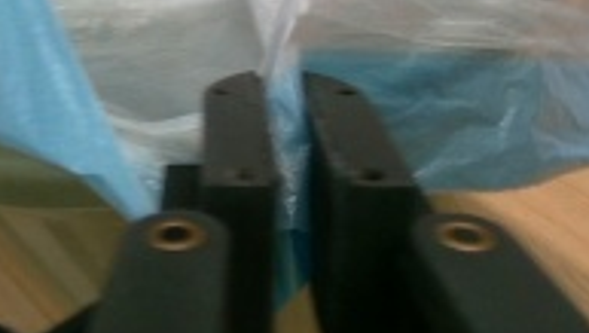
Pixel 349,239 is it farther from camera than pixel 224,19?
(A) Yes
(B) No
(B) No
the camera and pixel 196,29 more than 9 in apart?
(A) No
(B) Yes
(A) No
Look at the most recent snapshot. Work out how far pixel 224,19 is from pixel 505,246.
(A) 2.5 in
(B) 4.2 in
(A) 2.5 in
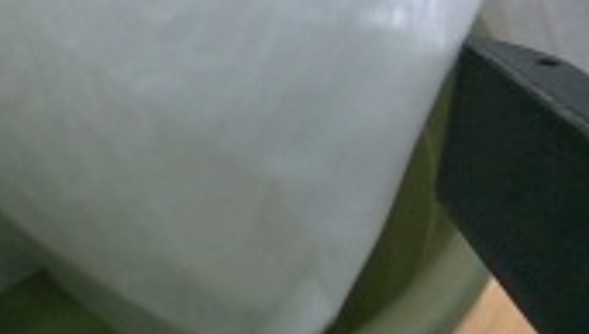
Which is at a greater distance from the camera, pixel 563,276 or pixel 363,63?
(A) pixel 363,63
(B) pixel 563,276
(A) pixel 363,63
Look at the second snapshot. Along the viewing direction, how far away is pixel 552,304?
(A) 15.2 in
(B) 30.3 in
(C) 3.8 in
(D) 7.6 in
(C) 3.8 in
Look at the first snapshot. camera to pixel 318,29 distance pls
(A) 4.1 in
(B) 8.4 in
(A) 4.1 in
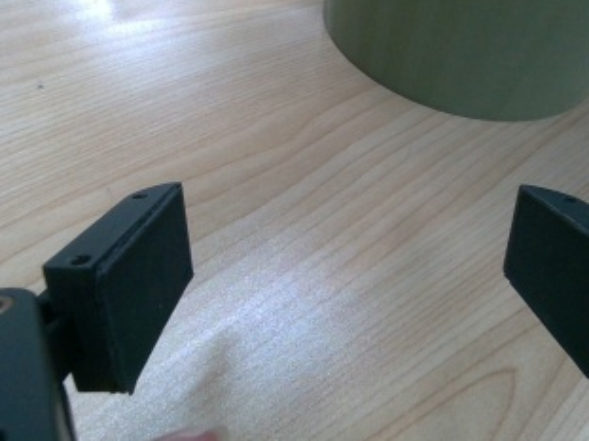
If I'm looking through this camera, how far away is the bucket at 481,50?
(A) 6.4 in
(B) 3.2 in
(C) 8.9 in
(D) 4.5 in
(A) 6.4 in
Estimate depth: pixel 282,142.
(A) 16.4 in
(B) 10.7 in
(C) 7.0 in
(C) 7.0 in
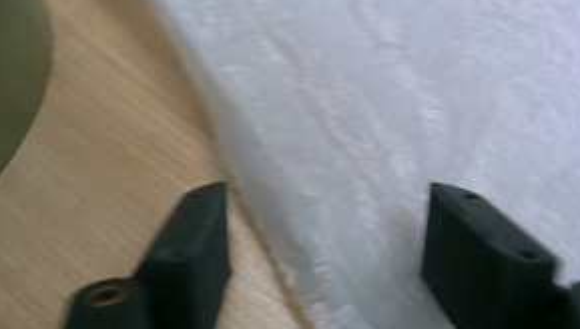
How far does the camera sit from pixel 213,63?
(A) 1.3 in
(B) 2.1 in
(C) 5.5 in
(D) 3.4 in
(C) 5.5 in
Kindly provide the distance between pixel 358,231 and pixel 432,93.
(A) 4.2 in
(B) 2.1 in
(B) 2.1 in
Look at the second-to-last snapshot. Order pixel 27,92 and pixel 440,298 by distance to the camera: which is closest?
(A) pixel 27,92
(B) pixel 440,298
(B) pixel 440,298
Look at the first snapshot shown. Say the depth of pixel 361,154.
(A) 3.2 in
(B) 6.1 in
(A) 3.2 in
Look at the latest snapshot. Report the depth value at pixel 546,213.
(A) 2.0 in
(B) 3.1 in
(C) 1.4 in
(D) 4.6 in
(D) 4.6 in
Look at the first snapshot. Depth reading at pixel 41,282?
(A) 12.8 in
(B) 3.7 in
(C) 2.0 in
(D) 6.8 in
(A) 12.8 in
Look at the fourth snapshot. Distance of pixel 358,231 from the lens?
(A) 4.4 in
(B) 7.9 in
(A) 4.4 in
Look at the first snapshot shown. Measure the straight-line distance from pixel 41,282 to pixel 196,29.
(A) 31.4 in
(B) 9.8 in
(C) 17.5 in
(B) 9.8 in
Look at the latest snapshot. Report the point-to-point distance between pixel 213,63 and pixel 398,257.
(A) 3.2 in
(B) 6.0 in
(A) 3.2 in
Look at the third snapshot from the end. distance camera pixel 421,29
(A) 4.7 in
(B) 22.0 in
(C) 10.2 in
(A) 4.7 in
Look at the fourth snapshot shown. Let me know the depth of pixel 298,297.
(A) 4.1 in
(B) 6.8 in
(A) 4.1 in
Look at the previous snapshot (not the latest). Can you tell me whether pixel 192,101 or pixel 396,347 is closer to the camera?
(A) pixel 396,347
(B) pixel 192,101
(A) pixel 396,347
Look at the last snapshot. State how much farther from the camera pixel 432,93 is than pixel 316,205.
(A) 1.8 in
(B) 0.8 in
(B) 0.8 in
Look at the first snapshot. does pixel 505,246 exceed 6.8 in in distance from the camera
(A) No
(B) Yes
(A) No
